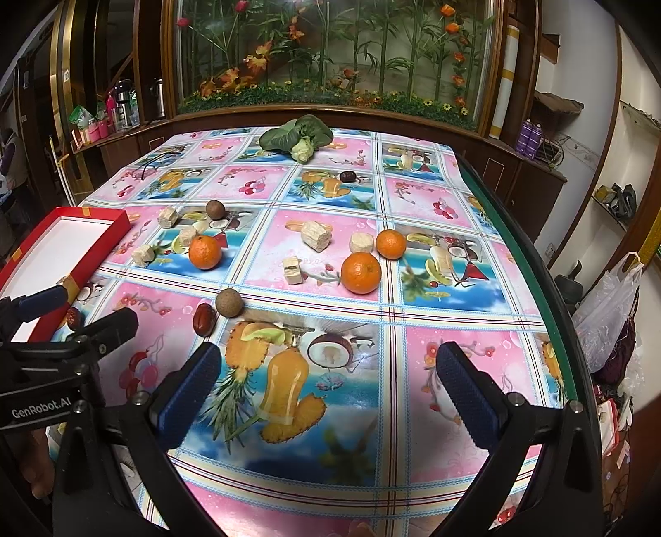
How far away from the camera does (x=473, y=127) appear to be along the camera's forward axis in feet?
3.410

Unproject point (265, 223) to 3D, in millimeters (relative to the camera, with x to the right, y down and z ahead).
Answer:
(-73, -57, 288)

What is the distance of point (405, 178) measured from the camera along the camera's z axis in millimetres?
416

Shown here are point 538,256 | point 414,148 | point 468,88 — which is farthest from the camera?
point 468,88

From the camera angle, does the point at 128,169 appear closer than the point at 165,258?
No

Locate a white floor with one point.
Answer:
[61,243]

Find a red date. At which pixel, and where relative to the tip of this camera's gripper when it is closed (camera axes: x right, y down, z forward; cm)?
(203, 319), offset (-9.6, 0.0, 4.7)

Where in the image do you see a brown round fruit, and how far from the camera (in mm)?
[229, 302], 186 mm

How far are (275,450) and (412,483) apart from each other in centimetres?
8.8

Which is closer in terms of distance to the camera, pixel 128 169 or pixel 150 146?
pixel 128 169

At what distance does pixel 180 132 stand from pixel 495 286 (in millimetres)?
1618

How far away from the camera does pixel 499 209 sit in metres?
0.359

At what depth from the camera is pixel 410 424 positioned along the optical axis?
0.458 ft

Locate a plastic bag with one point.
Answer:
(612, 306)

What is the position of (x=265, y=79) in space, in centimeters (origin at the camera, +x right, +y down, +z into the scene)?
(-32.6, -102.0, 103.0)

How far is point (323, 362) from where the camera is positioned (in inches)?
6.85

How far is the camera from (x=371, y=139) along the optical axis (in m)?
0.502

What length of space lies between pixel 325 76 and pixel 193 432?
56.20 inches

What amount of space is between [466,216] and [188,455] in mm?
426

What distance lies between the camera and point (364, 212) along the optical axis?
31.7 cm

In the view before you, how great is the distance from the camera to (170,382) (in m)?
0.068
